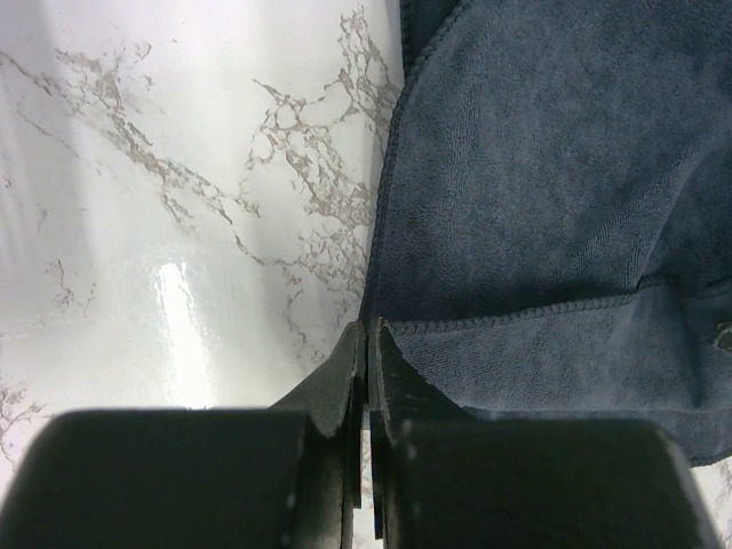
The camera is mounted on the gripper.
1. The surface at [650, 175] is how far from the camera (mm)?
Roughly 224 mm from the viewpoint.
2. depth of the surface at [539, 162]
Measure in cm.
21.7 cm.
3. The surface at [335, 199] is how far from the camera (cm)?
That's 20.0 cm.
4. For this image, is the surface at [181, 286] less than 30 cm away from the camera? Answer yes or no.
yes
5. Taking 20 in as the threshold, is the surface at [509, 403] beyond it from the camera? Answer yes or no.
no
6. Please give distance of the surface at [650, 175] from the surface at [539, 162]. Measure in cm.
About 5.9 cm apart.
